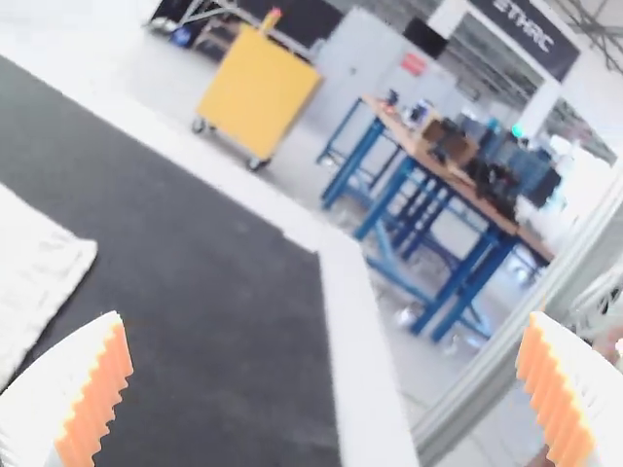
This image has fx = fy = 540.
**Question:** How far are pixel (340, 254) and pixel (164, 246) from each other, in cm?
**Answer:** Around 47.3 centimeters.

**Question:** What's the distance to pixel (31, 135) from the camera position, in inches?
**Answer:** Depth: 24.5 inches.

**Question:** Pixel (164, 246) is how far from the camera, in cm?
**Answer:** Roughly 62.8 centimeters.

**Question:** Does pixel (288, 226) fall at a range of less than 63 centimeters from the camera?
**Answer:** no

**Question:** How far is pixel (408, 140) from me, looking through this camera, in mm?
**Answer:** I'd say 3023 millimeters.

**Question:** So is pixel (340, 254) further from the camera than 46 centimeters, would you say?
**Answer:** yes

